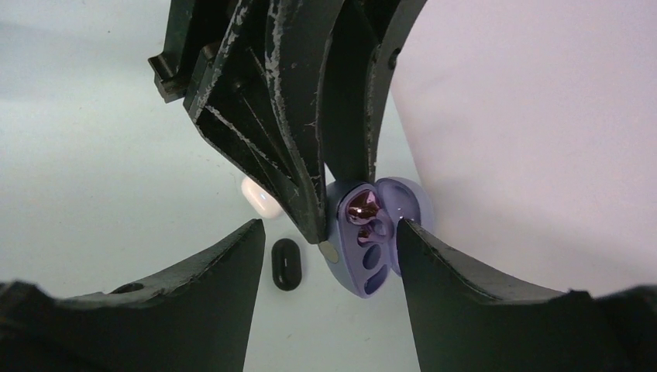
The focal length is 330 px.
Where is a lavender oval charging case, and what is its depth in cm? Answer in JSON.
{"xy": [368, 207], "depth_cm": 14.8}
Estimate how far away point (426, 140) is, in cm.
68.3
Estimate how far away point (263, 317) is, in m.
0.40
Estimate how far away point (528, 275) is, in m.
0.54
